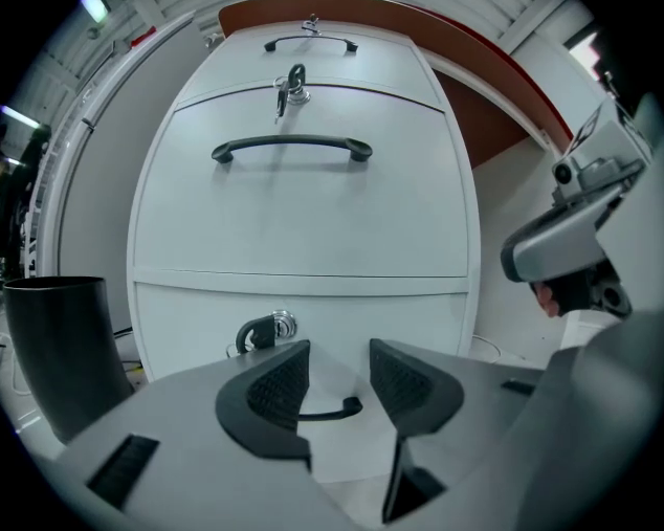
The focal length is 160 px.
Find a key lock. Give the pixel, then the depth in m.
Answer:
(267, 330), 0.089 m

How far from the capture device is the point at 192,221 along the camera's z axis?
0.306 feet

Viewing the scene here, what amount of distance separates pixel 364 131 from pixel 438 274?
0.419ft

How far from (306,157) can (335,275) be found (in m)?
0.087

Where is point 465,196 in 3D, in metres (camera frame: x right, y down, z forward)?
(0.118, -0.062, 0.108)

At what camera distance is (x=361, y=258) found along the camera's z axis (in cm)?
10.2

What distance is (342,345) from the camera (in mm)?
102

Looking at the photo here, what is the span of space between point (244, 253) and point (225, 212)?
0.112 feet

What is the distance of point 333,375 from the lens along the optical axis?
4.04 inches

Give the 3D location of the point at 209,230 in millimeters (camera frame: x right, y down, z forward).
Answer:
(-87, -25, 95)

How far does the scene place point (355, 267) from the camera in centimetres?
10.2

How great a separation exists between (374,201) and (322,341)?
10.4 cm

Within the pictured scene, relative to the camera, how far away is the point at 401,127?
0.105 meters

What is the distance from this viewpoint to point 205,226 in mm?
94

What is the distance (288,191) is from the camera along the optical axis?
9.9 centimetres
